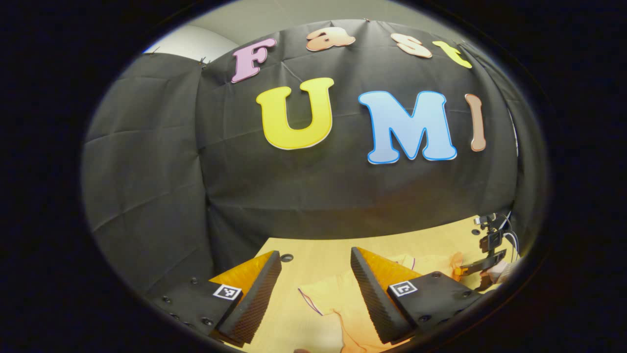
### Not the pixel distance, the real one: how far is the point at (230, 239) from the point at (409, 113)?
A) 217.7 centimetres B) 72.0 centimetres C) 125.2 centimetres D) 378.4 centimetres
C)

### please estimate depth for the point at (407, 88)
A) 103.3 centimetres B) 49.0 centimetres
B)

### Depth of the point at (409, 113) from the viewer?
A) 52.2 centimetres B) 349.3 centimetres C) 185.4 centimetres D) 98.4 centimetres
A)

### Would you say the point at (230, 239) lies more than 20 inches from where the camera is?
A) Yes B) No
A)

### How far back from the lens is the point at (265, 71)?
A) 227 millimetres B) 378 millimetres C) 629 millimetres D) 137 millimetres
C)

